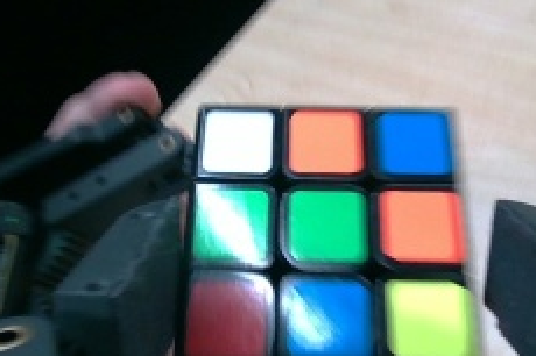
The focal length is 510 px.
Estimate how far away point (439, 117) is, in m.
0.095
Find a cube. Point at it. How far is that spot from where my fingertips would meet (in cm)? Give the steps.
Where the fingertips would meet: pixel (334, 231), depth ≈ 11.2 cm
Cube: pixel (327, 238), depth ≈ 8.5 cm
Forward = object depth − fingertip depth = 8.5 − 11.2 = -2.7 cm
Right of the fingertips ≈ -0.3 cm
Down from the fingertips ≈ 0.0 cm
Distance = √(forward² + right² + down²) = √((-2.7)² + (-0.3)² + 0.0²) = 2.7 cm
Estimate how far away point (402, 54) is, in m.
0.345
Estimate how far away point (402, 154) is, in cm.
9.2
